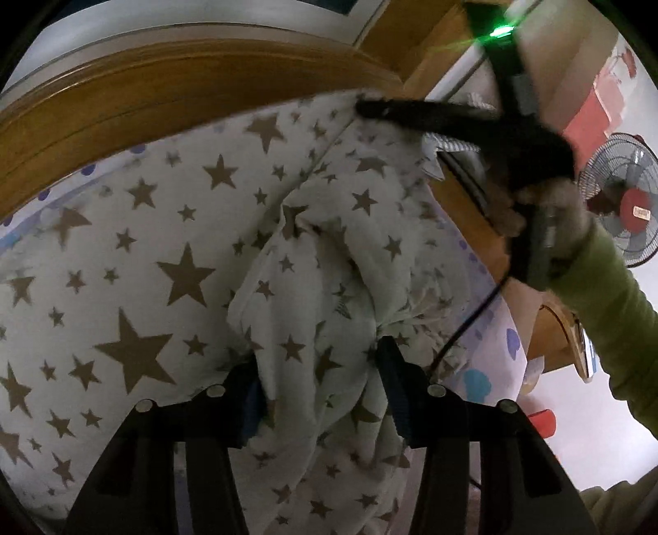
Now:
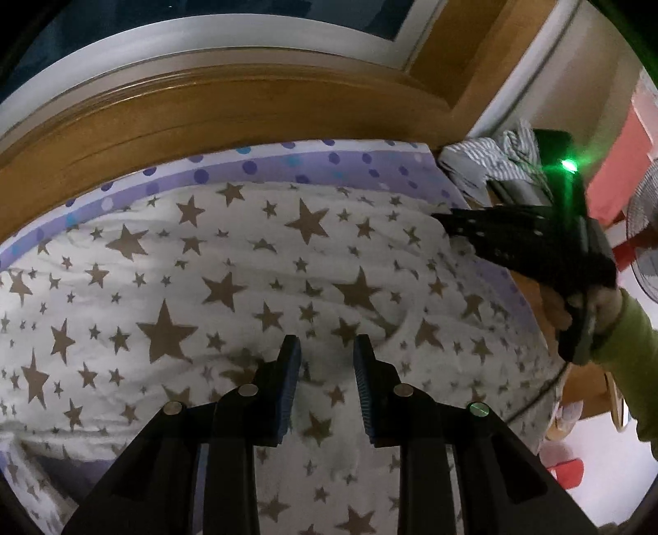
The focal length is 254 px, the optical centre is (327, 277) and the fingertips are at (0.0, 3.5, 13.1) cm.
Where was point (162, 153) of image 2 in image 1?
[100, 147]
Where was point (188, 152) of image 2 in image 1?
[128, 144]
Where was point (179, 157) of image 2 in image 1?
[119, 149]
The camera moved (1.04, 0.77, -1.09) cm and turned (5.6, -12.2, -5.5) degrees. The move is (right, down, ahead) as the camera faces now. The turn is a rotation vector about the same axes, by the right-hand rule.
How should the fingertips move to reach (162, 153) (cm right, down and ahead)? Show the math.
Match in image 1: (100, 147)
Lens distortion: too large to triangulate
Estimated depth ≈ 17.4 cm
Right of the camera ≈ -15.1 cm
Down from the camera ≈ -11.3 cm
Offset = (right, down, depth) - fingertips = (-15.1, -11.3, 17.4) - (0.0, 3.5, 13.1) = (-15.1, -14.8, 4.3) cm
If I closed now, would that point be between the fingertips? no
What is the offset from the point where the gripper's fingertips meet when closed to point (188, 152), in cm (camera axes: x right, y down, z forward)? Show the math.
Match in image 1: (128, 144)
Lens distortion: too large to triangulate
Estimated depth ≈ 18.9 cm
Right of the camera ≈ -13.0 cm
Down from the camera ≈ -11.6 cm
Offset = (right, down, depth) - fingertips = (-13.0, -11.6, 18.9) - (0.0, 3.5, 13.1) = (-13.0, -15.1, 5.8) cm
If I closed now, would that point be between the fingertips? no
